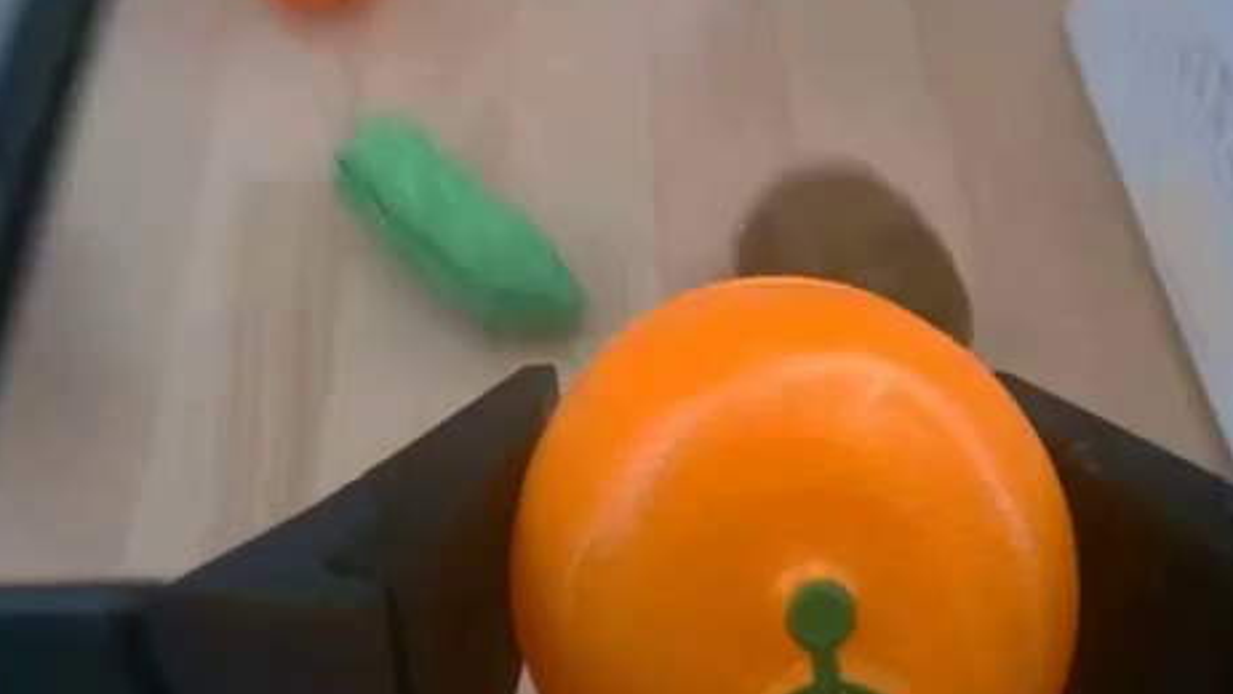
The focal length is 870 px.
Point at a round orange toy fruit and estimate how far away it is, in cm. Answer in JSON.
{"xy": [793, 545], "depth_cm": 6.9}
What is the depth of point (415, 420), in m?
0.235
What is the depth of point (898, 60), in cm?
29.4
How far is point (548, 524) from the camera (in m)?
0.075
